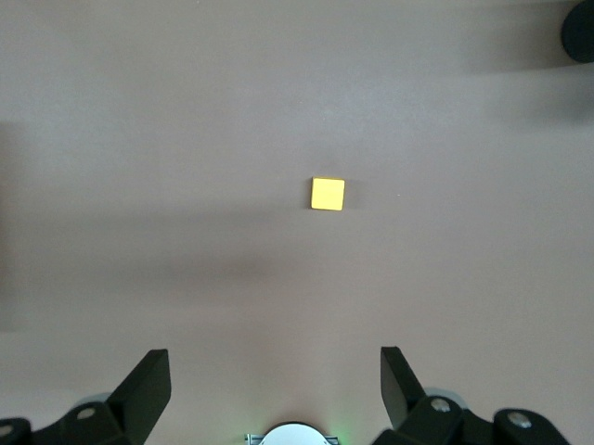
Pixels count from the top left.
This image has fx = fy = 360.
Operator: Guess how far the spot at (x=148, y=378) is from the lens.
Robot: 13cm or so.
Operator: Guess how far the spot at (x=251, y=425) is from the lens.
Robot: 72cm or so.
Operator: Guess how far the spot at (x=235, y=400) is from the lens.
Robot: 71cm or so.
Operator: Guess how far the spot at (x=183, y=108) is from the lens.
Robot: 60cm or so.
